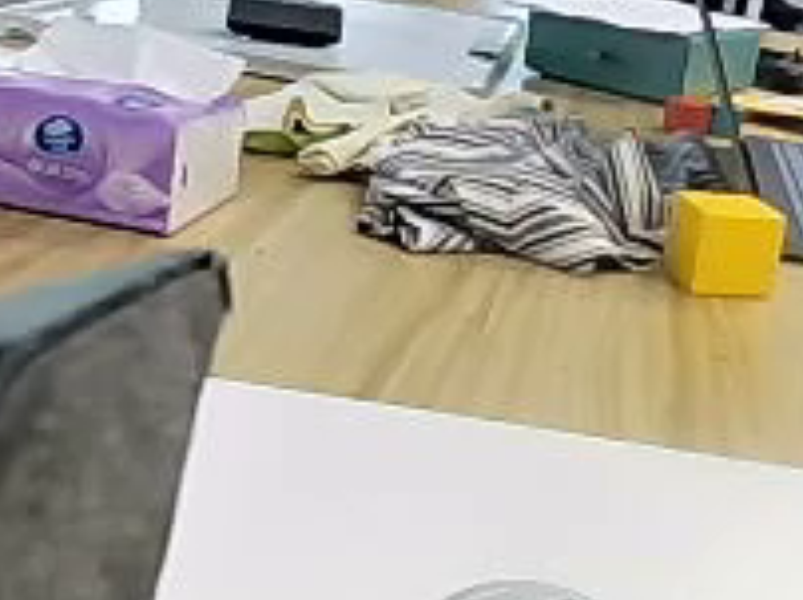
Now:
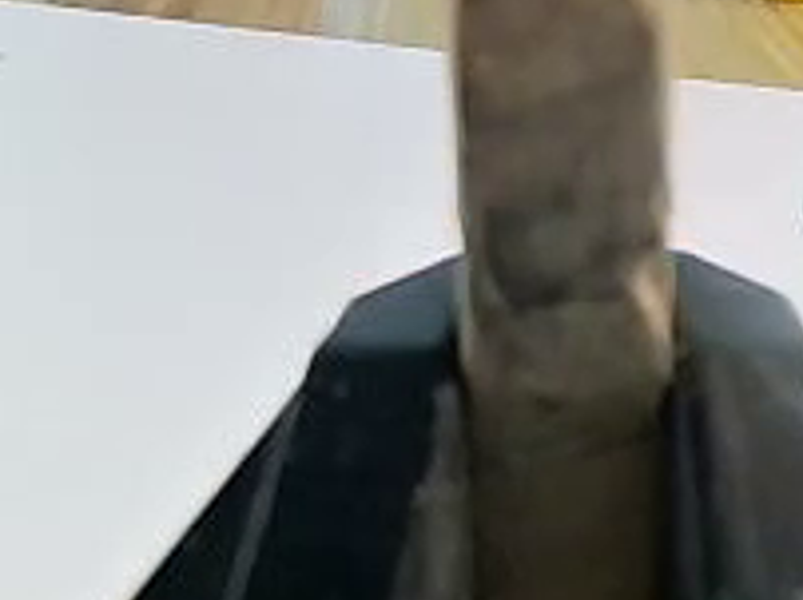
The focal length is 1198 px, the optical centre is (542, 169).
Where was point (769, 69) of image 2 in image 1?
[601, 395]
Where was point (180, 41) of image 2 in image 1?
out of view
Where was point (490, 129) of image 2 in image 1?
moved
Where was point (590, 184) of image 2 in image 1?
moved
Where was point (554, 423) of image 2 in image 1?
moved
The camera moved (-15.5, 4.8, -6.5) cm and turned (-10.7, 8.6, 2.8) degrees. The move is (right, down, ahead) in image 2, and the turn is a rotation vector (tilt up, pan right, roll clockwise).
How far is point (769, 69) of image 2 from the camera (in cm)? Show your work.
Match in image 1: (601, 395)
Lens distortion: small
With the camera's turn undone = (601, 395) rotated by (10.7, -8.6, -2.8) degrees = (426, 170)
Shift in x = 426 − 769 = -343 px
Pixels from centre = 426 − 542 = -116 px
Depth = (focal length × move right − pixels from centre × move ahead) ÷ shift = (1198 × (-15.5) − (-116) × (-6.5)) ÷ (-343) = (-18569 − 754) ÷ (-343) = -19323 ÷ (-343) = 56.3 cm
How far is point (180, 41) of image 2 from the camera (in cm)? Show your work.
Match in image 1: out of view, so can't triangulate
Depth ≈ 43.4 cm
